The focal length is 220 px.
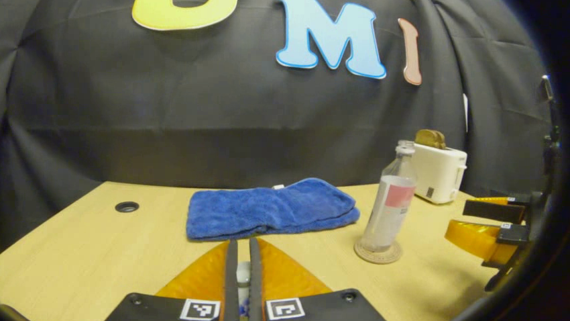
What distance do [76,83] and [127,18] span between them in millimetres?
244

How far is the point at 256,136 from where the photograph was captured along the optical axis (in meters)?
0.527

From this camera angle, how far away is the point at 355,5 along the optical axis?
0.519m

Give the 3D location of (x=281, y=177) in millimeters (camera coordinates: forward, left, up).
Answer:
(575, 9, -52)

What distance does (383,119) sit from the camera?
634 mm

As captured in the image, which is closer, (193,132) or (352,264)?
(352,264)

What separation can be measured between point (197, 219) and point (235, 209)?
7.6 cm

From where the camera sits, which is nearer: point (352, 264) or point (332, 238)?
point (352, 264)

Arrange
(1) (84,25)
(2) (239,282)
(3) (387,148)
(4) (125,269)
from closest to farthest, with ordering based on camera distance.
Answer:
(2) (239,282), (4) (125,269), (1) (84,25), (3) (387,148)

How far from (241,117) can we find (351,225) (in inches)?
14.78

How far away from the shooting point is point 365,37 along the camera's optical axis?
0.552 metres

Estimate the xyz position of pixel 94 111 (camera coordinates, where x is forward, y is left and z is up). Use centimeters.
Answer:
(36.7, 47.0, 13.4)

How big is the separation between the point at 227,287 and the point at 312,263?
0.241m

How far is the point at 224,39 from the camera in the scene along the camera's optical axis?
1.456 feet

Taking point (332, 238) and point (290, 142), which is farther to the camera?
point (290, 142)

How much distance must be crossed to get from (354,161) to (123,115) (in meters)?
0.657

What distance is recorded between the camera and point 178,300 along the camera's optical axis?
0.196 feet

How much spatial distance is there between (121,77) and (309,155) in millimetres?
548

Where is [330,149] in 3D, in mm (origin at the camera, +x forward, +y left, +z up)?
(599, -129, 34)

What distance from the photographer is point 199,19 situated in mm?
400

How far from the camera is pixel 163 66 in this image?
0.410m

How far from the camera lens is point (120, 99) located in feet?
1.276

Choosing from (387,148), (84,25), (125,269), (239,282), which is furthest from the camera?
(387,148)
